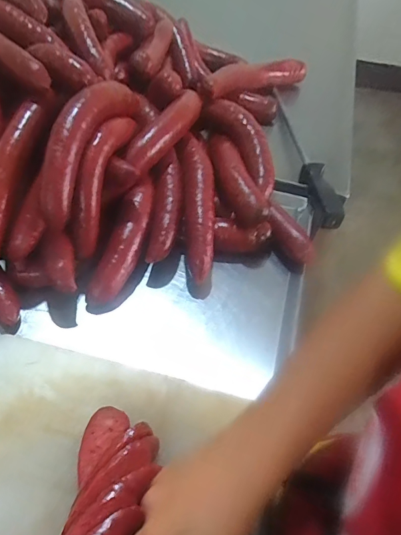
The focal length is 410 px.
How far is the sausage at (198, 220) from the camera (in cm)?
51.0
